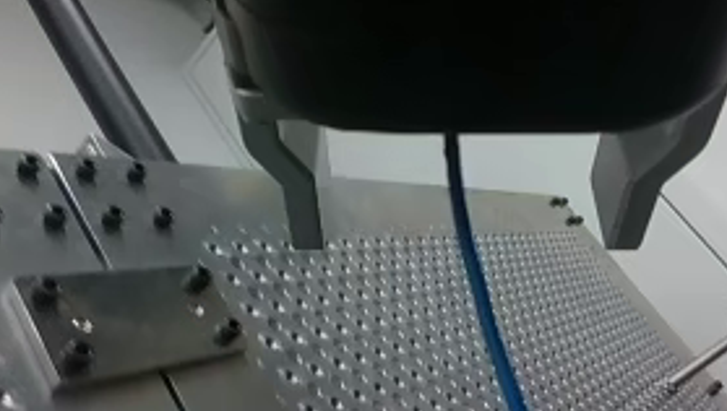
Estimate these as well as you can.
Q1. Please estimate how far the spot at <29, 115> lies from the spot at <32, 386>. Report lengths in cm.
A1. About 141.1 cm.

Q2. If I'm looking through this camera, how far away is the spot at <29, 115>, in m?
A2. That's 1.575 m.

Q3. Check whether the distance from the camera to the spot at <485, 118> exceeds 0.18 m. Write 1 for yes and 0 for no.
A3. 0

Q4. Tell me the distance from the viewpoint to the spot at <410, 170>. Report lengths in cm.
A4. It's 166.7 cm away.

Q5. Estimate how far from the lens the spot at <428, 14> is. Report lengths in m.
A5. That's 0.079 m.

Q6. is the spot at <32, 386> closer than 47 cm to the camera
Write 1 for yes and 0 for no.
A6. 1

